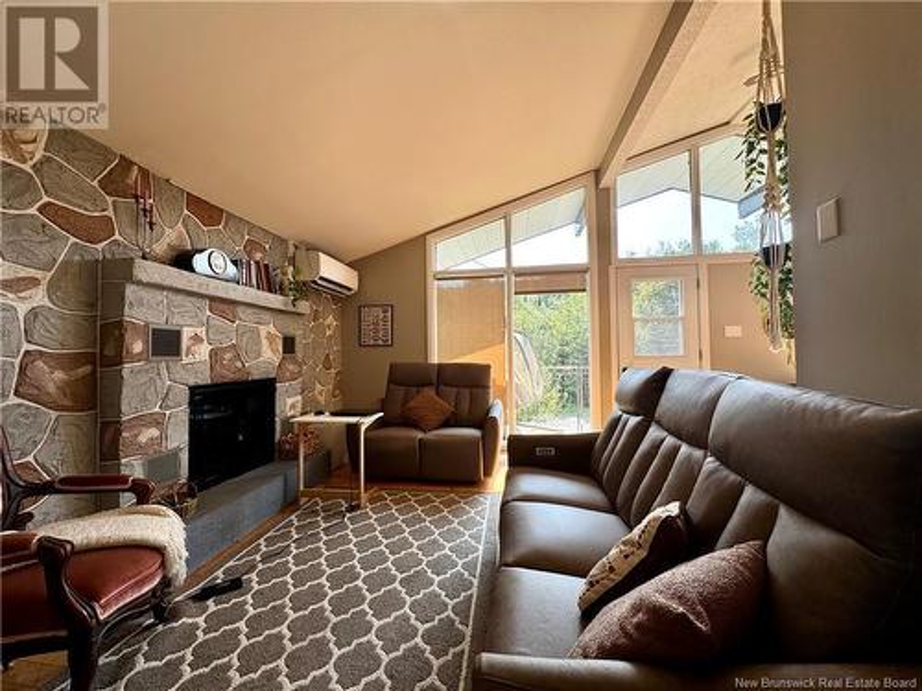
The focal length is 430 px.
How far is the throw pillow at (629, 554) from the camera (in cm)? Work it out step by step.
Opposite edges: (577, 599), (688, 529)
Physical size ≈ 34.4 cm
Apparent size = √((688 - 577)² + (599 - 529)²) = 131 px
Distance = focal length × physical size / apparent size = 430 × 34.4 / 131 = 112.9 cm
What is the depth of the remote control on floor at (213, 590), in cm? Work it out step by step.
Opposite edges: (189, 598), (243, 580)
Physical size ≈ 26.5 cm
Apparent size = √((243 - 189)² + (598 - 580)²) = 57 px
Distance = focal length × physical size / apparent size = 430 × 26.5 / 57 = 199.9 cm
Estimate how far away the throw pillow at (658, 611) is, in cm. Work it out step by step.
Opposite edges: (574, 654), (766, 558)
Physical size ≈ 40.5 cm
Apparent size = √((766 - 574)² + (654 - 558)²) = 215 px
Distance = focal length × physical size / apparent size = 430 × 40.5 / 215 = 81.0 cm
